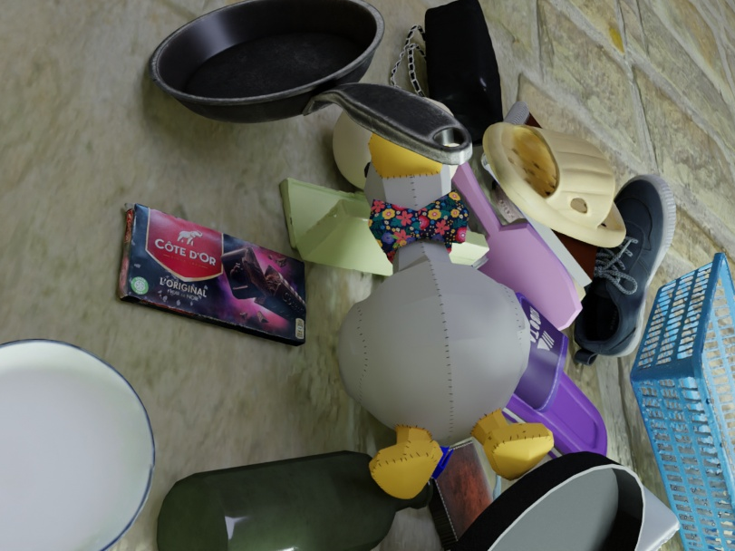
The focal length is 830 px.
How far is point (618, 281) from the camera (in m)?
0.942
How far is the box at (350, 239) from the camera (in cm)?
75.3
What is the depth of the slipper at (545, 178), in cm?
84.7
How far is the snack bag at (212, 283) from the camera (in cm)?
61.7
